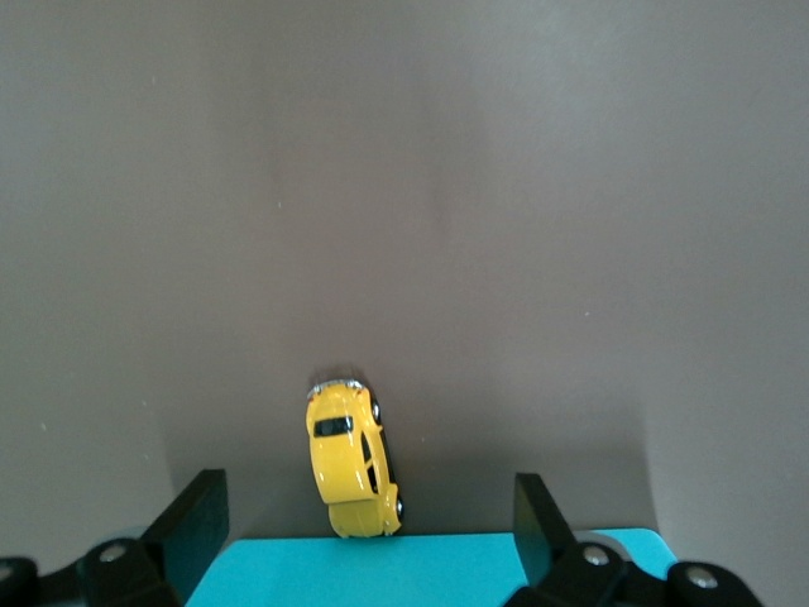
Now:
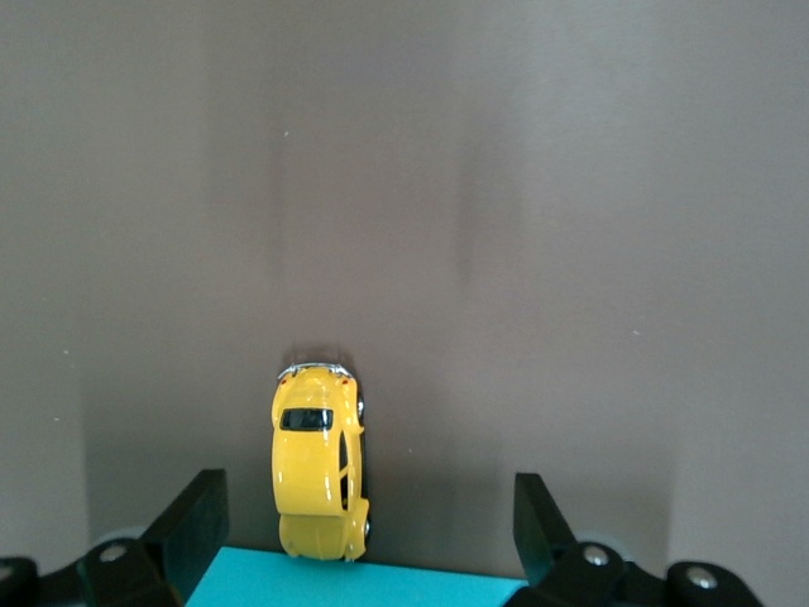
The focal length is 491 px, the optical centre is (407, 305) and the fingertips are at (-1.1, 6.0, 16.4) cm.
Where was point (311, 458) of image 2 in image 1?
[342, 457]
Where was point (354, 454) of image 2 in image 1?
[376, 448]
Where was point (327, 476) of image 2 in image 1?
[357, 469]
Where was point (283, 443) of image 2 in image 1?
[319, 448]
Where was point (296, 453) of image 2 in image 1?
[330, 455]
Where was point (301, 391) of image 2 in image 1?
[326, 405]
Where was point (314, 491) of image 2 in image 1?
[349, 483]
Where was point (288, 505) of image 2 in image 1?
[332, 496]
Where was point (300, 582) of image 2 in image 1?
[352, 557]
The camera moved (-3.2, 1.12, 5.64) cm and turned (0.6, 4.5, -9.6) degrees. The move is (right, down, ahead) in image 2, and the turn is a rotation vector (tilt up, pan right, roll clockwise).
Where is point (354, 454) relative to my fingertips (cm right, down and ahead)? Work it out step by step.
Same point in image 1: (376, 448)
Lens distortion: small
Corrected for the turn = (376, 448) rotated by (-0.6, -4.5, 9.6) degrees = (313, 445)
Parallax in x = 313 − 354 = -41 px
Pixels from centre = 313 − 407 = -94 px
Depth = (focal length × move right − pixels from centre × move ahead) / parallax = (491 × (-3.2) − (-94) × 5.64) / (-41) = (-1571.2 − (-530.16)) / (-41) = -1041.04 / (-41) = 25.4 cm
Right of the camera = (x − centre x) × depth / focal length = (354 − 407) × 25.4 / 491 = -2.7 cm
Down from the camera = (y − centre y) × depth / focal length = (454 − 305) × 25.4 / 491 = 7.7 cm
Offset = (right, down, depth) − fingertips = (-2.7, 7.7, 25.4) − (-1.1, 6.0, 16.4) = (-1.6, 1.7, 9.0) cm
Would closing now pinch that exact spot? no
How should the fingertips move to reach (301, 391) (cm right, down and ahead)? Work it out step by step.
Same point in image 1: (326, 405)
Lens distortion: small
Corrected for the turn = (326, 405) rotated by (-0.6, -4.5, 9.6) degrees = (269, 394)
Parallax in x = 269 − 301 = -32 px
Pixels from centre = 269 − 407 = -138 px
Depth = (focal length × move right − pixels from centre × move ahead) / parallax = (491 × (-3.2) − (-138) × 5.64) / (-32) = (-1571.2 − (-778.32)) / (-32) = -792.88 / (-32) = 24.8 cm
Right of the camera = (x − centre x) × depth / focal length = (301 − 407) × 24.8 / 491 = -5.4 cm
Down from the camera = (y − centre y) × depth / focal length = (391 − 305) × 24.8 / 491 = 4.3 cm
Offset = (right, down, depth) − fingertips = (-5.4, 4.3, 24.8) − (-1.1, 6.0, 16.4) = (-4.3, -1.7, 8.4) cm
Would closing now pinch that exact spot? no
